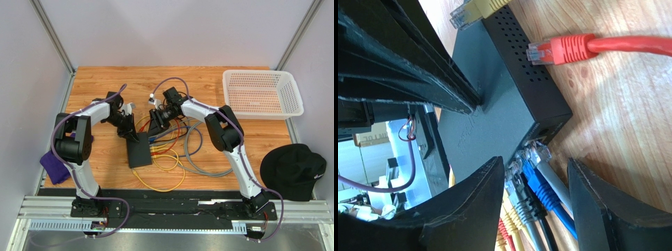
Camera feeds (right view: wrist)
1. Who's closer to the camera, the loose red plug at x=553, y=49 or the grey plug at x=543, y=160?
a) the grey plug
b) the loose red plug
b
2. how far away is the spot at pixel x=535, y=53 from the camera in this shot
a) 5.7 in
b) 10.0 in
a
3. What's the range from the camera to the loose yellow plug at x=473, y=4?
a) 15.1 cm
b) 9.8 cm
a
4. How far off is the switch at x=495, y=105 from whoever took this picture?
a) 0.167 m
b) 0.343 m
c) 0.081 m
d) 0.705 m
a
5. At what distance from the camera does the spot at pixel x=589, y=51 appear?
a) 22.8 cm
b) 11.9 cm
b
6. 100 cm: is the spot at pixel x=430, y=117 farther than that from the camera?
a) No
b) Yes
a
